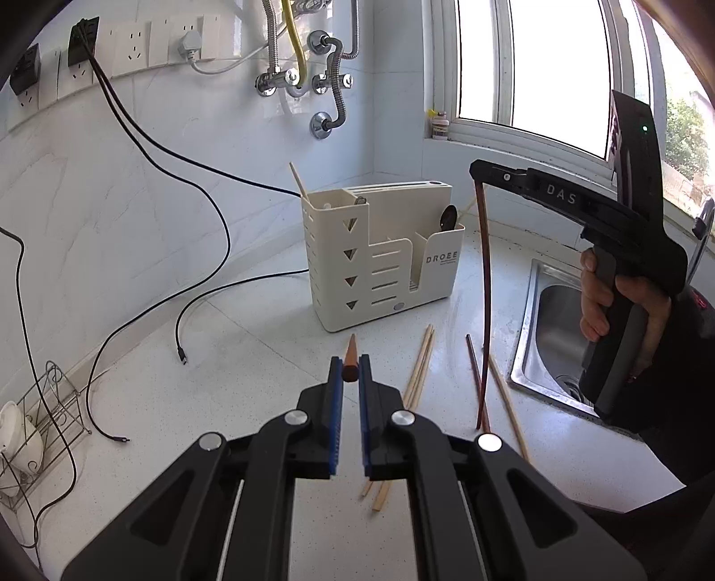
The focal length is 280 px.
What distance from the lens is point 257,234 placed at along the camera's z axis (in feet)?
1.681

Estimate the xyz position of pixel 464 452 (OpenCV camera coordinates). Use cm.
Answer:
(3.3, 4.5, 6.7)

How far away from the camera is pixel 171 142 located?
29.3 cm

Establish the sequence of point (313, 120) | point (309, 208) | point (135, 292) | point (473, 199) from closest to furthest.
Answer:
point (309, 208)
point (135, 292)
point (313, 120)
point (473, 199)

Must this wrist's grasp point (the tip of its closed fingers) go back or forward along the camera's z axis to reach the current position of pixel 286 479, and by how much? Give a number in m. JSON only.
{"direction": "back", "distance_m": 0.075}

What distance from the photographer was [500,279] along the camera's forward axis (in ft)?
1.543

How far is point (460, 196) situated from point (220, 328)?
0.631m

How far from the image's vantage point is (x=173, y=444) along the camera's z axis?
0.230 m

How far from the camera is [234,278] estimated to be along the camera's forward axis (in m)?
0.491

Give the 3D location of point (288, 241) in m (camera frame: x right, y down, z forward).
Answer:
(-0.139, -0.127, 0.577)

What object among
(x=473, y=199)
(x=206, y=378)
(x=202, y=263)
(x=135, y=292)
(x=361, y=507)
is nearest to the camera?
(x=361, y=507)

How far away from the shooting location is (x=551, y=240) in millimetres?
535

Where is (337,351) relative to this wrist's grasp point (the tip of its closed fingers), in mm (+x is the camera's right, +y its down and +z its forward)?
(-19, 32, 218)

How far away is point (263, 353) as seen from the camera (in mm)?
345

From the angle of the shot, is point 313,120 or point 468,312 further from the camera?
point 313,120

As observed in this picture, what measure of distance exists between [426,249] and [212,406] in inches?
13.14

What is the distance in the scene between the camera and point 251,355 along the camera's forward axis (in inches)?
13.44

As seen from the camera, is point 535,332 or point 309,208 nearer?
point 309,208

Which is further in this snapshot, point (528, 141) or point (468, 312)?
point (528, 141)

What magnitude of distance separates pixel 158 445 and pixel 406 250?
15.27 inches

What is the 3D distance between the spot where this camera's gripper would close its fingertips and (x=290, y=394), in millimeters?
194

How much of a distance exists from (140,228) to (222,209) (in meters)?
0.155

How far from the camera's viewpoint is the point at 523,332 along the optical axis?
1.153 ft

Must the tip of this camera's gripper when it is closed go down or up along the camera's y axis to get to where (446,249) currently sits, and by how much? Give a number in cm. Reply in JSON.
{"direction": "up", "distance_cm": 10.5}

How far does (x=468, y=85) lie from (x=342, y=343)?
739 mm

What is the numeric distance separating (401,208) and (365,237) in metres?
0.086

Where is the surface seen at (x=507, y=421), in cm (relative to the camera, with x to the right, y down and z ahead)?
(17.4, 13.7, 25.0)
